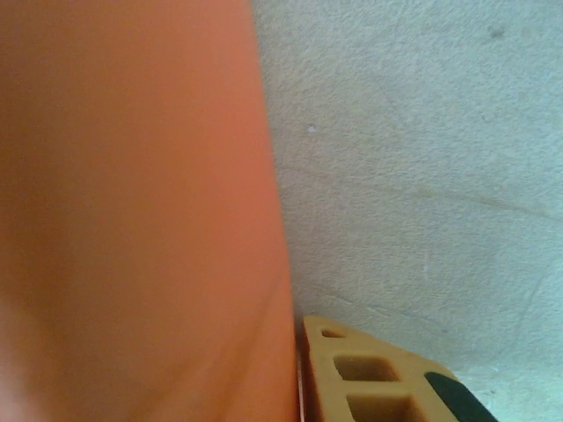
**Question:** Tell me the distance from the viewpoint to the point at x=434, y=239. A rough figure will do.
**Answer:** About 8 cm.

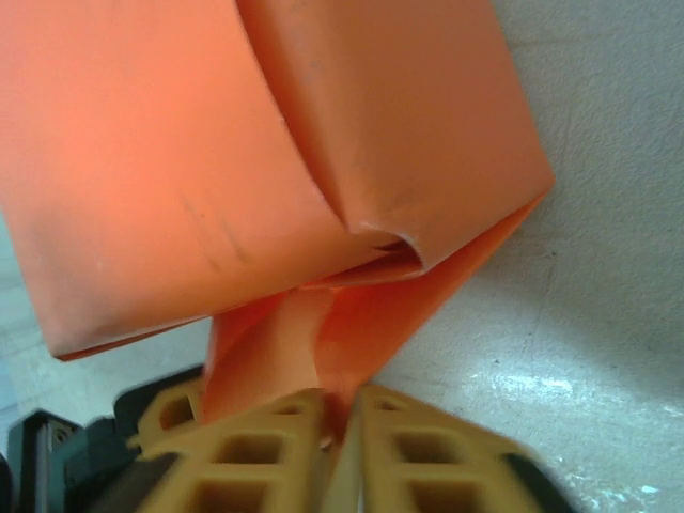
**Question:** Tell me the distance from the viewpoint to the point at x=419, y=37. A rough figure will do.
**Answer:** About 7 cm.

